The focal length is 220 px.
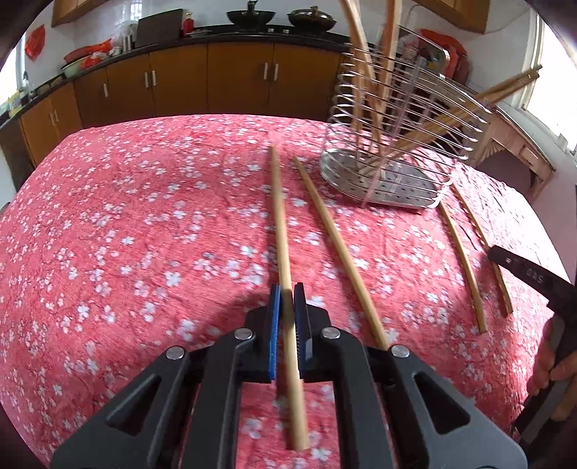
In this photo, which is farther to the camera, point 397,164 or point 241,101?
point 241,101

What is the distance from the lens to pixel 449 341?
11.9cm

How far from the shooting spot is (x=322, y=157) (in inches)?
8.46

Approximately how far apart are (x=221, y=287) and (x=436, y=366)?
0.511 feet

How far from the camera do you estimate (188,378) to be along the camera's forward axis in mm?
60

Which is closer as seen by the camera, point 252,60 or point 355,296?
point 355,296

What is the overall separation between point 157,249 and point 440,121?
26.3 centimetres

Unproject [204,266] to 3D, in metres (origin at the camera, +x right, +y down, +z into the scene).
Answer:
(-0.054, 0.021, 0.137)

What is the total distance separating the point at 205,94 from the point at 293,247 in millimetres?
1375

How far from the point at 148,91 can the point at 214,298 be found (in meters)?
1.550

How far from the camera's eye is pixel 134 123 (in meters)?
0.268

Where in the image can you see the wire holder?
(397, 152)

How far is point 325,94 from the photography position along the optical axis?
114.4cm

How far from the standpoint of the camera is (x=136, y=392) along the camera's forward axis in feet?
0.142

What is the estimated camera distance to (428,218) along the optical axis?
20.4 centimetres

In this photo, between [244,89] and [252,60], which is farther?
[244,89]

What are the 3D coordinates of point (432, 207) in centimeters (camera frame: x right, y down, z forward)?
(16.3, -3.0, 21.1)

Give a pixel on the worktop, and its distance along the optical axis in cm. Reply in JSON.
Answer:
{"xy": [126, 217], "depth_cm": 15.2}

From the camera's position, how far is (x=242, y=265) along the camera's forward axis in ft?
0.466
